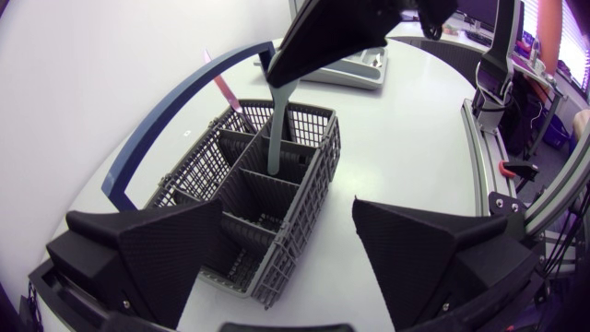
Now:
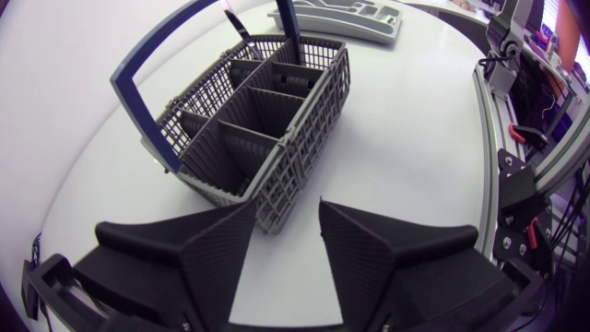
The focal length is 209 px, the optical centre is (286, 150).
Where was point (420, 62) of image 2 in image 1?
[408, 104]
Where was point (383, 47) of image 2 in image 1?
[370, 93]
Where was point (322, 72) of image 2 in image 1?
[313, 150]
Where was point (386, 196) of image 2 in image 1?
hidden
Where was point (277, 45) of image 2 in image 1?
[266, 111]
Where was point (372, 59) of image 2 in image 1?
[361, 108]
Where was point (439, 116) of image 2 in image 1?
[429, 163]
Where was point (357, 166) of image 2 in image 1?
[351, 228]
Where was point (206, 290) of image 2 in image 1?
on the gripper
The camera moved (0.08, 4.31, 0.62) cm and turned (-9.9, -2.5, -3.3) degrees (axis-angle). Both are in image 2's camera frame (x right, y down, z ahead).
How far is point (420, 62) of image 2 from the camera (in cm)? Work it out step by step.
Same point in image 1: (408, 104)
Lens distortion: too large to triangulate
Depth by eye: about 37.2 cm
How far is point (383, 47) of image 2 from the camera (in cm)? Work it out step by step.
Same point in image 1: (370, 93)
Lens distortion: too large to triangulate
Depth by eye: about 42.0 cm
